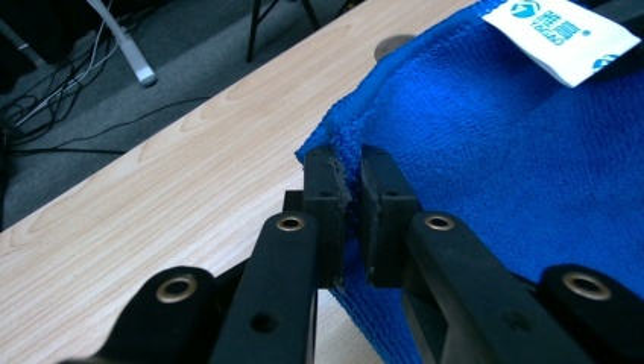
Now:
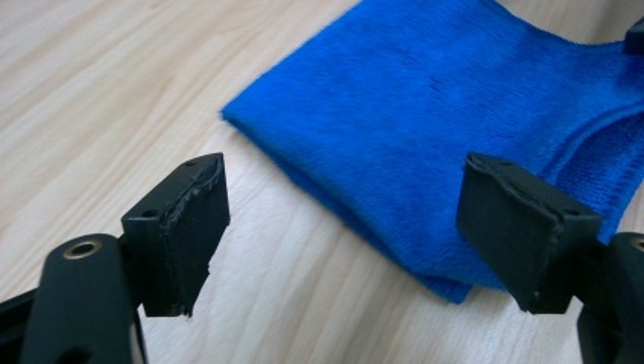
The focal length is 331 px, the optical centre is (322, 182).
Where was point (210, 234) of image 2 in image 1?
on the gripper
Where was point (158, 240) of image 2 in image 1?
on the gripper
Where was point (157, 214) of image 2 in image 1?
on the gripper
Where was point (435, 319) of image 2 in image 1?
out of view
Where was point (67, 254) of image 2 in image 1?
on the gripper
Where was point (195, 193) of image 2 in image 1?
on the gripper
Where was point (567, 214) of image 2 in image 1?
on the gripper
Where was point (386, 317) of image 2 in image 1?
out of view
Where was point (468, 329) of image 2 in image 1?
out of view
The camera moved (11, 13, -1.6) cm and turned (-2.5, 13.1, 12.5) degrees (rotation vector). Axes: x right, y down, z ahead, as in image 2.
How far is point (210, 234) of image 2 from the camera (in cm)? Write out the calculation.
Match in image 1: it moves with the camera, so can't triangulate
Depth by eye ≈ 9.0 cm
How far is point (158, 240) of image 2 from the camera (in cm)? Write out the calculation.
Match in image 1: it moves with the camera, so can't triangulate
Depth by eye ≈ 6.9 cm
